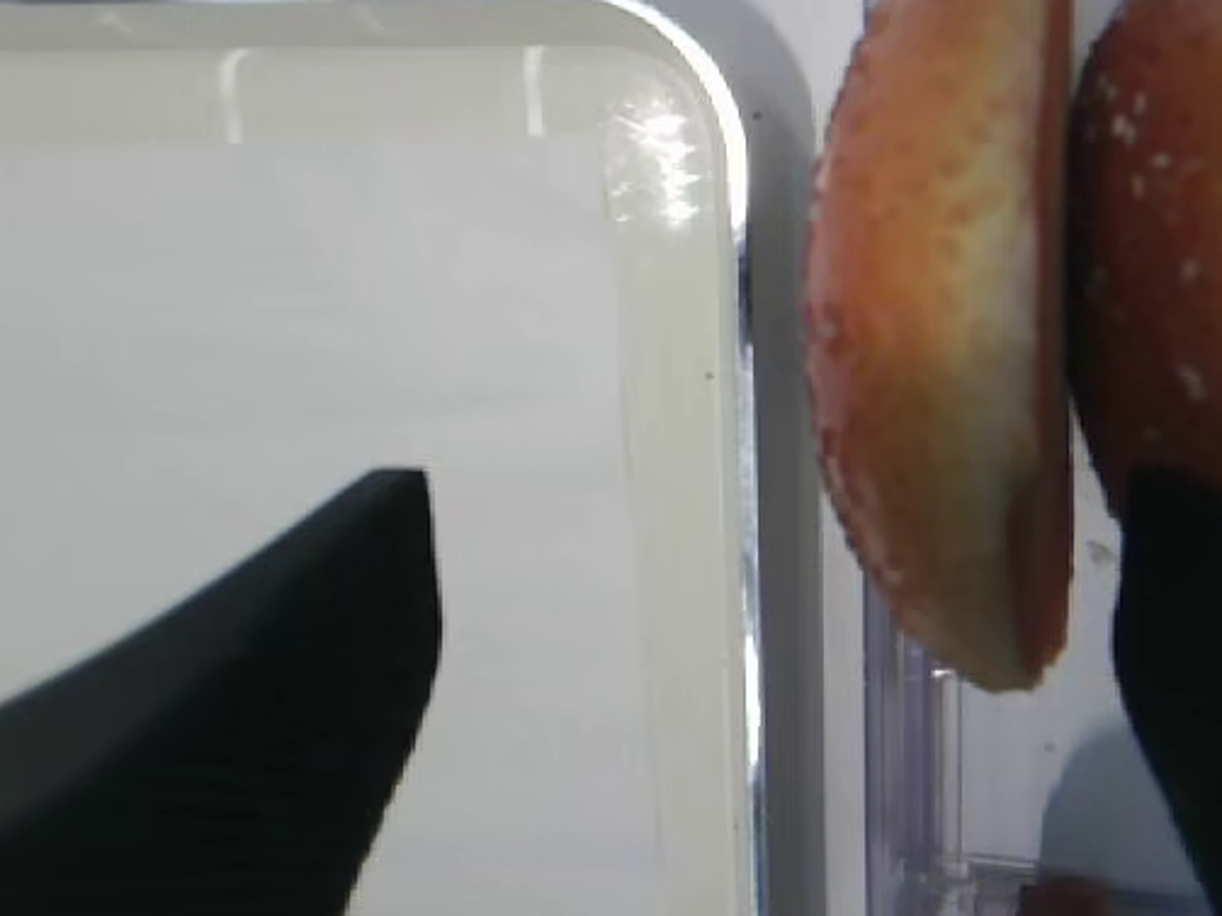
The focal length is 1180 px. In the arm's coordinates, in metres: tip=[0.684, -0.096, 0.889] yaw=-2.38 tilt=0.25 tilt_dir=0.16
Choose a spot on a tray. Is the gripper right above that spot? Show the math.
Tray: at (727, 387)
Where the gripper would land: (883, 320)
Gap right in the image: about -0.028 m
Gap up in the image: about -0.015 m
Image right, in the arm's axes = (cos(yaw), sin(yaw)) = (cos(-2.38), sin(-2.38)) = (-0.724, -0.690)
Image up, in the arm's axes = (-sin(yaw), cos(yaw)) = (0.690, -0.724)
Move = gap right * image right + gap up * image up = -0.028 * (-0.724, -0.690) + (-0.015) * (0.690, -0.724) = (0.010, 0.030) m
Goal = tip + move = (0.684, -0.096) + (0.010, 0.030) = (0.694, -0.066) m
Length of the move = sqrt(0.010^2 + 0.030^2) = 0.032 m
Lined up (within 0.02 m)? 0.032 >= 0.02, so no
